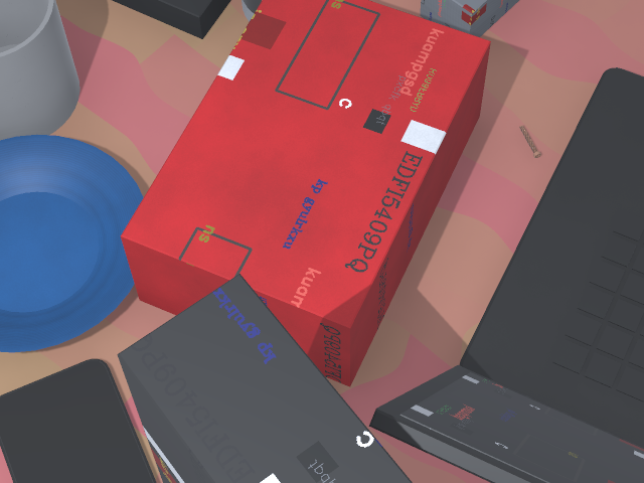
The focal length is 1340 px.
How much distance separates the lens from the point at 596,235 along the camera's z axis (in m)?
0.80

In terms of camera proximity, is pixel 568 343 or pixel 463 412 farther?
pixel 568 343

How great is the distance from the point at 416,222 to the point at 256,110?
113mm

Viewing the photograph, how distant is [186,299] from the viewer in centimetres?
76.4

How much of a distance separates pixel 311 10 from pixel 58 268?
0.711 feet

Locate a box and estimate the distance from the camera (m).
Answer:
(312, 170), 0.748 m

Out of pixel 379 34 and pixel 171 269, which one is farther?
pixel 379 34

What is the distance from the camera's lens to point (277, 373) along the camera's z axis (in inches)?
20.50

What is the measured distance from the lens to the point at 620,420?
743 millimetres

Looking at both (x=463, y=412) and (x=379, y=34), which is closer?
(x=463, y=412)

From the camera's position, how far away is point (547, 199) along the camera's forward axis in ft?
2.67

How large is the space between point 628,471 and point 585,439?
0.146 feet

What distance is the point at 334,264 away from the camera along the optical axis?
0.72 metres

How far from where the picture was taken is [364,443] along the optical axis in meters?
0.51

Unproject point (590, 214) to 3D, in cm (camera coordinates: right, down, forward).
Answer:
(16.1, -1.6, 80.8)

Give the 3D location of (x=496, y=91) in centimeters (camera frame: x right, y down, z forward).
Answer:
(11.3, -9.7, 86.9)

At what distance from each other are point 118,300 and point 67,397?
63 millimetres

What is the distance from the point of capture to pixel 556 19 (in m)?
0.90

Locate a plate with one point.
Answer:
(21,244)
